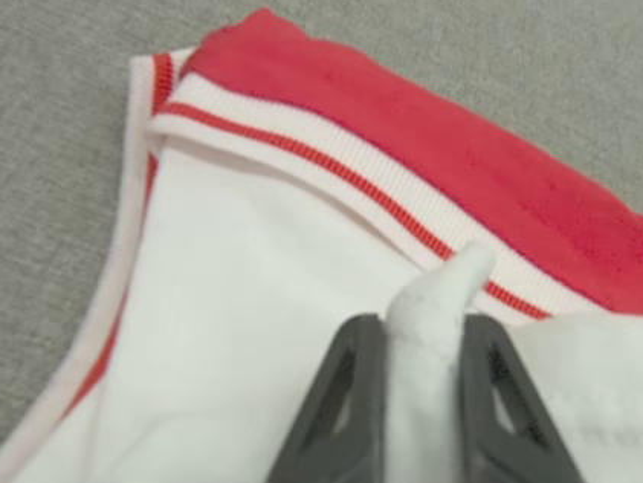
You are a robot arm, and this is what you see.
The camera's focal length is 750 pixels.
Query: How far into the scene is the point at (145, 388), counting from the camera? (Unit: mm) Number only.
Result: 119
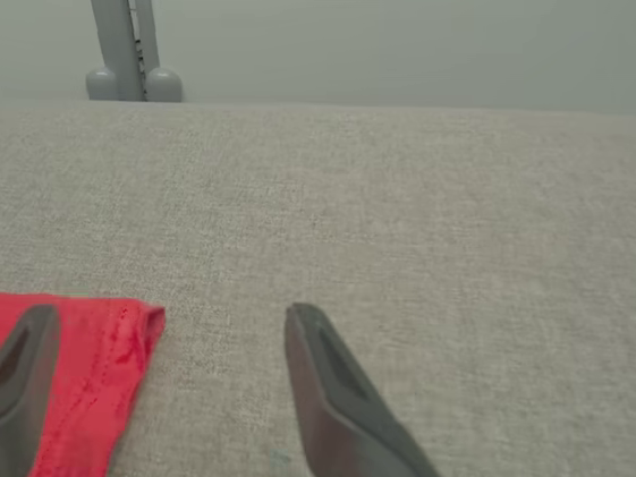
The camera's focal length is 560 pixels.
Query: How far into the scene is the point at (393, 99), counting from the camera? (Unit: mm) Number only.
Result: 626
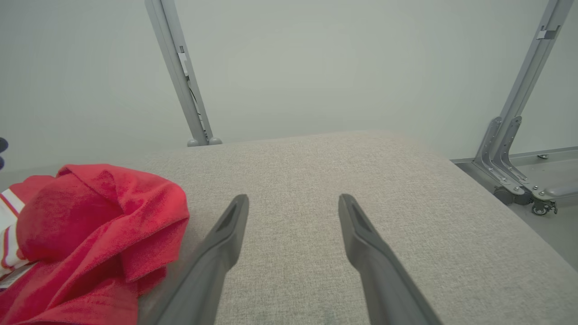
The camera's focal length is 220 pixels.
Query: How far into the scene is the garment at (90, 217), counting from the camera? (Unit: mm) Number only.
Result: 154
